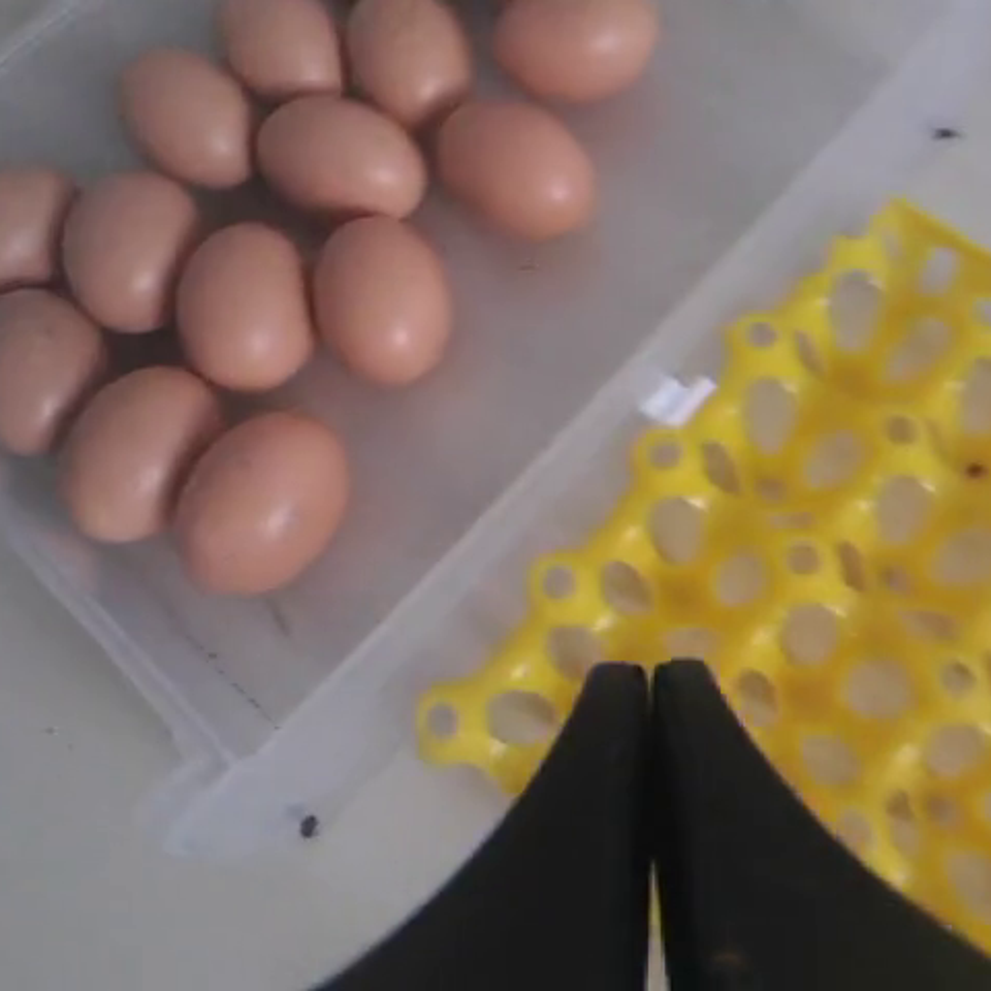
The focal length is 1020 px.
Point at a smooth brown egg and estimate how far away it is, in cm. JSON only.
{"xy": [131, 228], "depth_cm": 32.0}
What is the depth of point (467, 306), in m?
0.355
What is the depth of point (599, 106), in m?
0.382
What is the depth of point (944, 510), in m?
0.297
